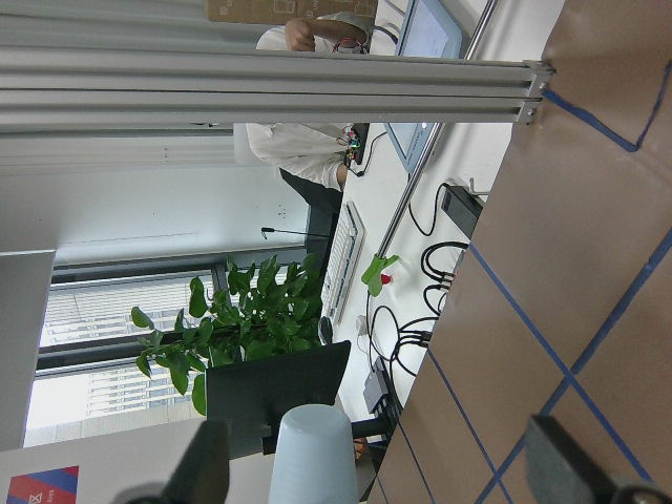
Query: What's the range from the camera to the spot at pixel [34, 65]? Answer in centimeters.
Result: 38.6 cm.
Query: The spot at pixel [624, 444] is how far from the camera? Answer in centimeters.
Result: 49.2 cm.
Query: From the camera's point of view, which is nearer: the spot at pixel [498, 298] or the spot at pixel [345, 201]?
Result: The spot at pixel [498, 298].
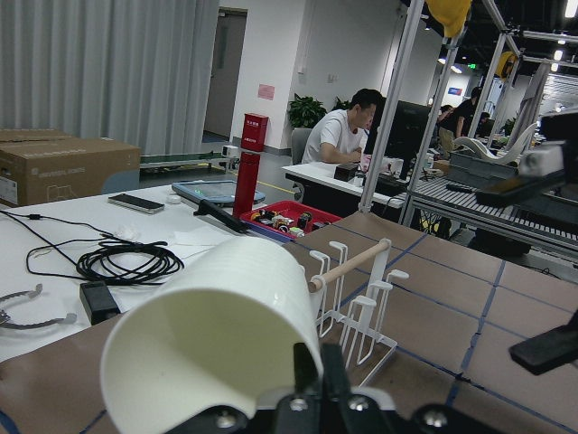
Query: What's the range from the camera to the spot at pixel [12, 54]? Answer in centimeters.
Result: 304.3 cm.
Query: The spot at pixel [562, 135] is how far from the camera? Answer in centimeters.
Result: 20.5 cm.
Query: From the camera's point of view, which is nearer: the spot at pixel [508, 335] or the spot at pixel [96, 253]?
Result: The spot at pixel [508, 335].
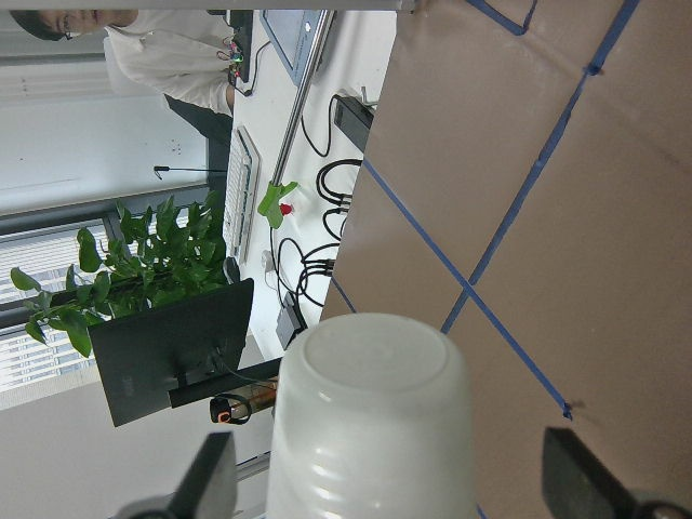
Query: What's the range from the camera to the spot at pixel [370, 265]? Answer in centimeters.
Result: 73.0 cm.
Query: The spot at pixel [434, 427] is how far from the camera? Answer in centimeters.
Result: 13.9 cm.
Query: From the camera's point of view, which is nearer: the spot at pixel [661, 377] or the spot at pixel [560, 489]?
Result: The spot at pixel [560, 489].
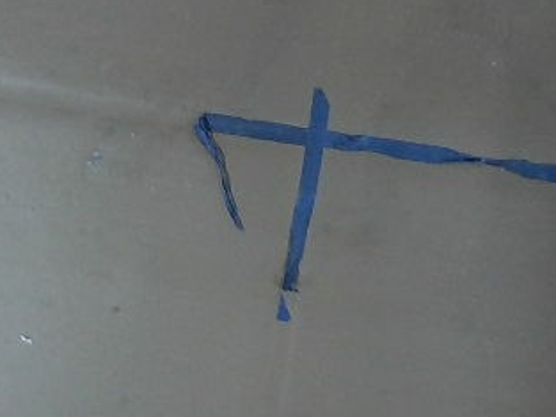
Query: What's the range from the camera to the spot at pixel [116, 368]? Answer in centimeters.
Result: 45.9 cm.
Query: The spot at pixel [365, 9] is how far from the camera? Answer in centimeters.
Result: 44.9 cm.
